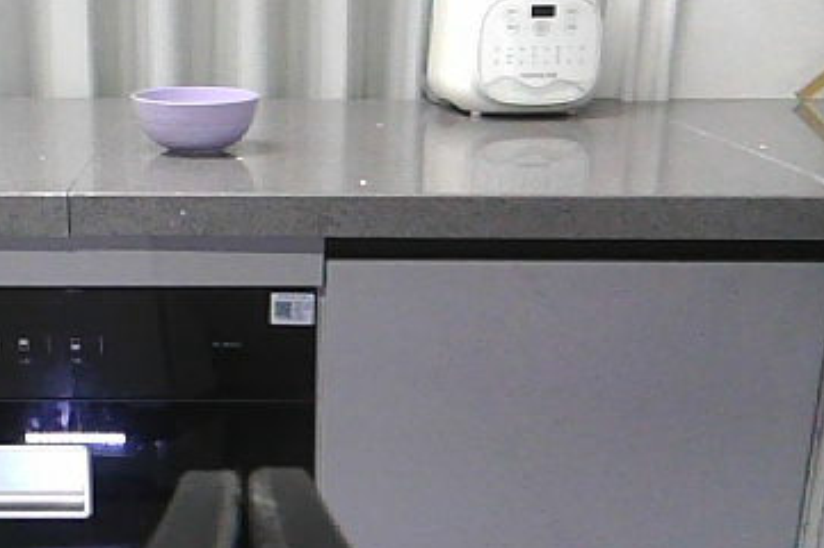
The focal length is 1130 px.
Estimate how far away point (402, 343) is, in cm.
102.5
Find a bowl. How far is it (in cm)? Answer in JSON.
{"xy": [186, 117], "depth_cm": 111.0}
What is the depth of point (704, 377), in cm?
103.5
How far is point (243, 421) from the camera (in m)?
1.05
